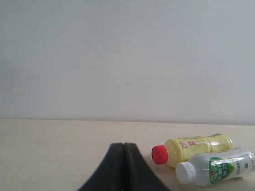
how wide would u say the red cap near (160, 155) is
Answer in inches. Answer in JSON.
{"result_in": 1.5}
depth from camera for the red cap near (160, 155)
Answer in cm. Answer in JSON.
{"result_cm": 48.9}
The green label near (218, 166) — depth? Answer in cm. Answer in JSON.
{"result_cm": 44.4}
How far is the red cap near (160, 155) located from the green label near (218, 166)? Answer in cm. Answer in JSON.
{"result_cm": 11.4}
